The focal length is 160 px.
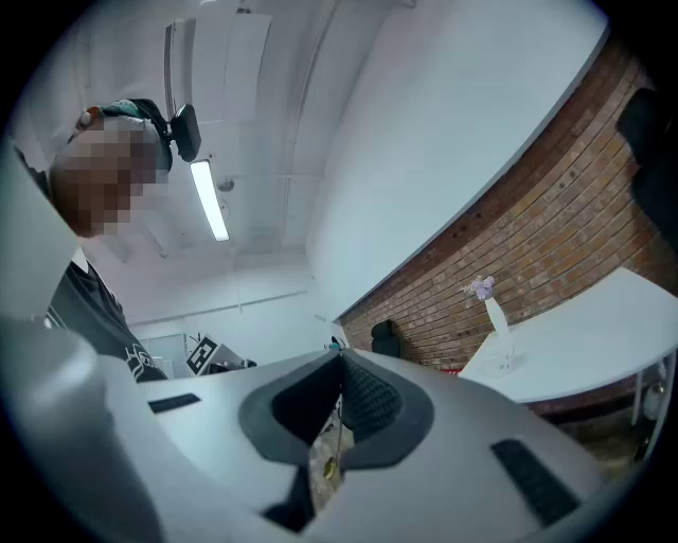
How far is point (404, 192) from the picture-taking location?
3.305 feet

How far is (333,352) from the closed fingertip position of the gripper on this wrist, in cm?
0.6

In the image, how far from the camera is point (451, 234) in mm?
896

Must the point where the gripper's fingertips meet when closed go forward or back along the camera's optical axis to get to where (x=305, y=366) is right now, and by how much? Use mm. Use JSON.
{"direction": "back", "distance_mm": 25}

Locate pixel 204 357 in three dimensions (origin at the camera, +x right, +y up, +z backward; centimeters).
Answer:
(-18.3, -11.6, -16.2)

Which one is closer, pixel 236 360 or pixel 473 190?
pixel 236 360

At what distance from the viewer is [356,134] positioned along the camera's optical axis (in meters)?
1.301

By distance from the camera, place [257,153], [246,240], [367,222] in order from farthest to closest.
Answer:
1. [246,240]
2. [257,153]
3. [367,222]

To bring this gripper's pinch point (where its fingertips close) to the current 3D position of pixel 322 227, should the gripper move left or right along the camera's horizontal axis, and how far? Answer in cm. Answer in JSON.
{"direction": "left", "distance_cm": 27.2}

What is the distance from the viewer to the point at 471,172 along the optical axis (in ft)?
1.944

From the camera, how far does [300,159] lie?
1.818m

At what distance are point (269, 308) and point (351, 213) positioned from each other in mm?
2101

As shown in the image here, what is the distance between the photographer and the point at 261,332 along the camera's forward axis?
237.9 centimetres

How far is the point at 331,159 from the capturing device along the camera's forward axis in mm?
1833

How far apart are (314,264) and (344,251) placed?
4.236 feet

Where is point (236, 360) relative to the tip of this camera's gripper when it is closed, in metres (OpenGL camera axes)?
(-0.155, -0.084, -0.099)

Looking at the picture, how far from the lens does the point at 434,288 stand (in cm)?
107.4

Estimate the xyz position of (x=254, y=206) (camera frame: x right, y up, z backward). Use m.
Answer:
(-1.326, 1.011, -2.200)

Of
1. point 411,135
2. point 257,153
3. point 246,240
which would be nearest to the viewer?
point 411,135

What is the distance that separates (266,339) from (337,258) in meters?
1.743

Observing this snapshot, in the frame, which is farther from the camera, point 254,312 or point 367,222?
point 254,312

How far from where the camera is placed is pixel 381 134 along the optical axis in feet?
3.410

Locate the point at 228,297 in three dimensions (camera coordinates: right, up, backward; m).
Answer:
(-1.996, -0.457, -2.488)

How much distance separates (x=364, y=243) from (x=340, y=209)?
61.2cm

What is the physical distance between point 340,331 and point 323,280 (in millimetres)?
944

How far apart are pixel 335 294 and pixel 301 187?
66.48 inches
